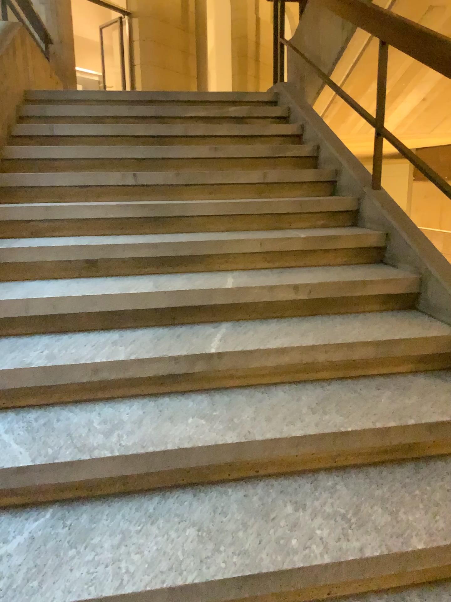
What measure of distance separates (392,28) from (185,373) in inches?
72.5

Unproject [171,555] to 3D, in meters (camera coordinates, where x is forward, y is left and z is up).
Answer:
(1.20, 0.13, -0.62)

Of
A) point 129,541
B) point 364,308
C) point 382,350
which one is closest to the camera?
point 129,541

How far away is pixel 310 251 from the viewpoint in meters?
2.40

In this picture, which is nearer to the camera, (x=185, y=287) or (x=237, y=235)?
(x=185, y=287)

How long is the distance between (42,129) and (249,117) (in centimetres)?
153

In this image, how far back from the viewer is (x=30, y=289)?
193cm

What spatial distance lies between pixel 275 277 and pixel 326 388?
0.58m

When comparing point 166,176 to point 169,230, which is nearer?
point 169,230

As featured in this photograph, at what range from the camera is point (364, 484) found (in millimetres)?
1454

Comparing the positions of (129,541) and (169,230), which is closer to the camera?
(129,541)

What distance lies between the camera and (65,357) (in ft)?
5.51

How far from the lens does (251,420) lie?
1525mm

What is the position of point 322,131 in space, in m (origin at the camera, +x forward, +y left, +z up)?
(3.30, -0.64, 1.07)

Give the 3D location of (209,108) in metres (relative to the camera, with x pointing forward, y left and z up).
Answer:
(3.91, 0.12, 1.46)

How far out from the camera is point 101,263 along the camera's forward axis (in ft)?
7.31

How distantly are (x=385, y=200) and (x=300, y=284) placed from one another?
2.49ft

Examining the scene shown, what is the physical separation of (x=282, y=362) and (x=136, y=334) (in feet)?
1.79

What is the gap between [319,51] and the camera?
3.64m

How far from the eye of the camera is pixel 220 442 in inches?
56.0

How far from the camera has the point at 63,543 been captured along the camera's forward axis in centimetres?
124

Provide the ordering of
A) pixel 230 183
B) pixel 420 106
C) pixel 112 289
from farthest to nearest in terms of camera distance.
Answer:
pixel 420 106 > pixel 230 183 > pixel 112 289

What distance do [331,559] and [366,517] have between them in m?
0.18
